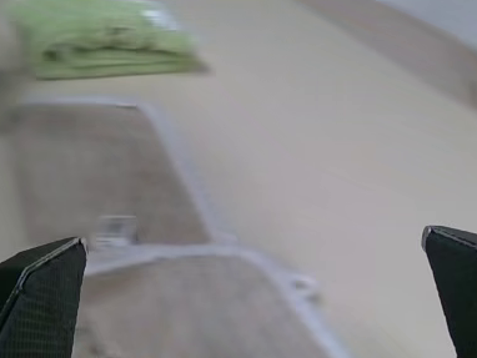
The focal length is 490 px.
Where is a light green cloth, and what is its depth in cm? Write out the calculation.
Location: (81, 33)
Edge pixels: (22, 34), (178, 27)
Size in the image = √((178 - 22)² + (34 - 27)²) = 156 px
Physical size ≈ 14.4 cm
Distance = focal length × physical size / size in the image = 490 × 14.4 / 156 = 45.2 cm
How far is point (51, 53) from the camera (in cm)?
41.3
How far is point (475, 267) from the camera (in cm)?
8.3
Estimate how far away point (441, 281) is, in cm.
9.5
